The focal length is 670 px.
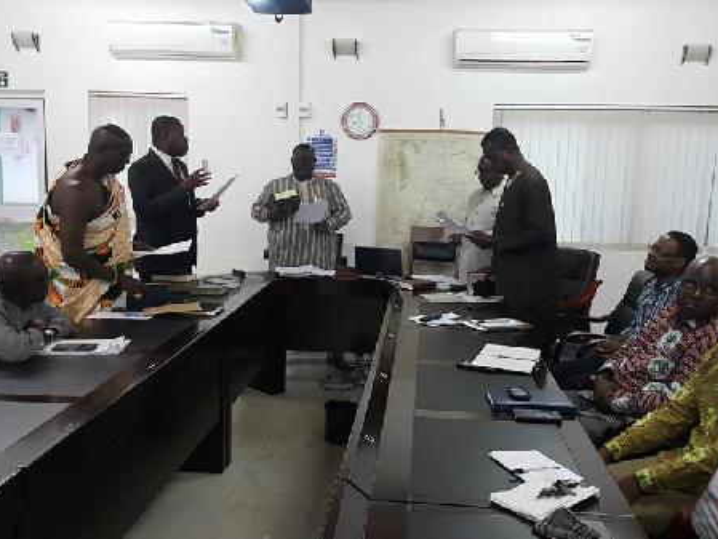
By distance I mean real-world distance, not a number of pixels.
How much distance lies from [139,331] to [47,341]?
0.33 m

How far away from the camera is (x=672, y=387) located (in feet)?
7.43

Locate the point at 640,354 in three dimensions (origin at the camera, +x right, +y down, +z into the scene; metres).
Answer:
(1.10, 0.33, 2.54)

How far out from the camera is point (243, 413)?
3903 mm

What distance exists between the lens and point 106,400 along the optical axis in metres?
1.80

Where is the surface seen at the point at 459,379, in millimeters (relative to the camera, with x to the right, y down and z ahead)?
(321, 350, 2103)

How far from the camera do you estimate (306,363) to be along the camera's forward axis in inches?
196

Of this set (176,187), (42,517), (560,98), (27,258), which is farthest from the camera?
(560,98)

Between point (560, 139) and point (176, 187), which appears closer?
point (176, 187)

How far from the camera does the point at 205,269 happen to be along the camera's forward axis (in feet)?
19.1

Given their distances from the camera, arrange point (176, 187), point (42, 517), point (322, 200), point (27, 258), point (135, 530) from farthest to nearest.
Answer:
1. point (322, 200)
2. point (176, 187)
3. point (135, 530)
4. point (27, 258)
5. point (42, 517)

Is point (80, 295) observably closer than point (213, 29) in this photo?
Yes

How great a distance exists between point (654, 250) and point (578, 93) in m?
2.86

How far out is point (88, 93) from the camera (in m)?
5.69

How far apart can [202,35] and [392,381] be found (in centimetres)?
426

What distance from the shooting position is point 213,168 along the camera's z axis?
5708 mm

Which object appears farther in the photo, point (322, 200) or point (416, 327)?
point (322, 200)

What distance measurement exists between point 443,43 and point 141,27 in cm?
245

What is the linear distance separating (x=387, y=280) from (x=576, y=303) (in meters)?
1.27

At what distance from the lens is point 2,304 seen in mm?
2178

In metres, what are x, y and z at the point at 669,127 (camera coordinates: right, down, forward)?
(2.51, -1.15, 5.27)

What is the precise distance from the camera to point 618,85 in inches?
206

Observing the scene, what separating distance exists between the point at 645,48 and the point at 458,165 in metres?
1.73
